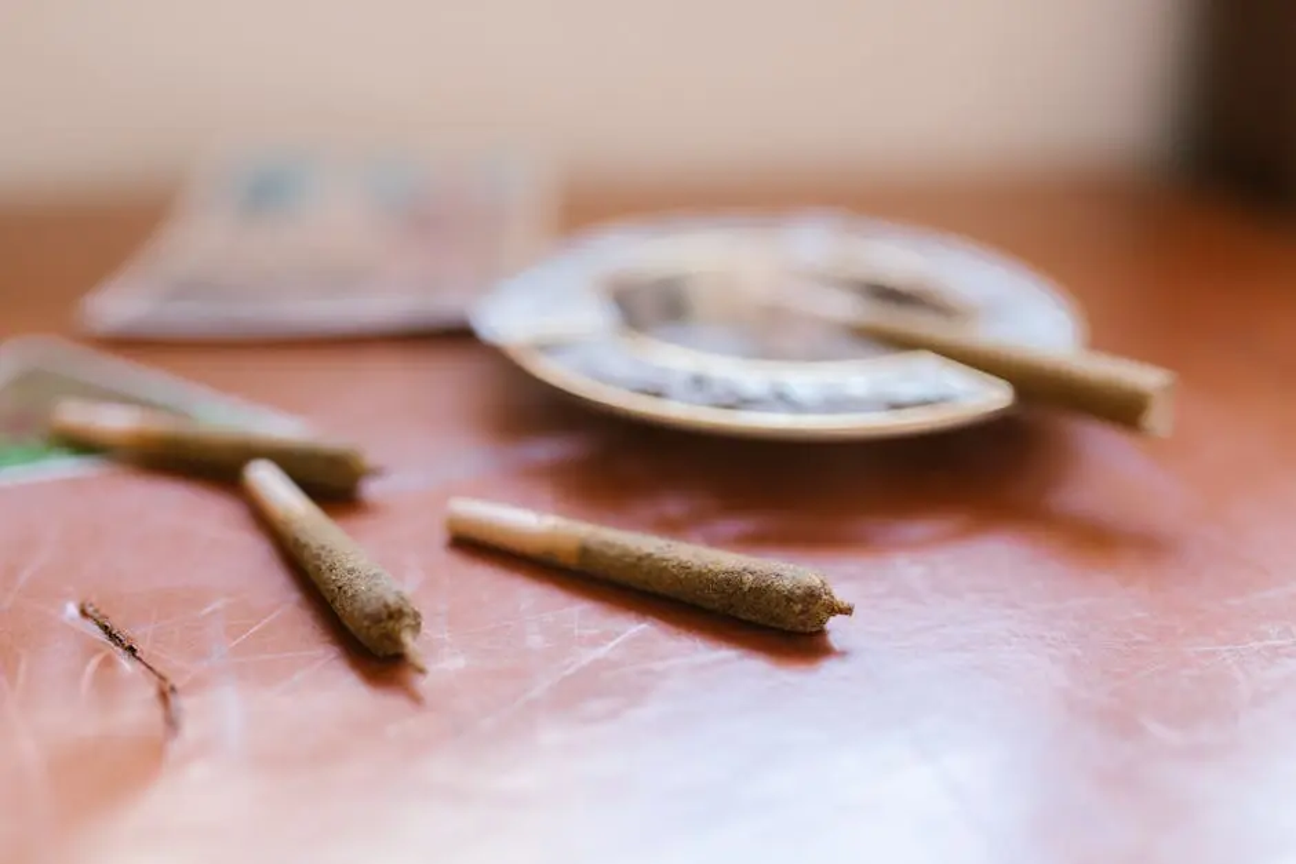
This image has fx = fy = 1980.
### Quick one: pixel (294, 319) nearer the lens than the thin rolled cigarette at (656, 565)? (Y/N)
N

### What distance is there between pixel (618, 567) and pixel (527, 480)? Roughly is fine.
2 inches

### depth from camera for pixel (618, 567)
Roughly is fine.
15 inches

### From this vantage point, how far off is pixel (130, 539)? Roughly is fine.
16 inches

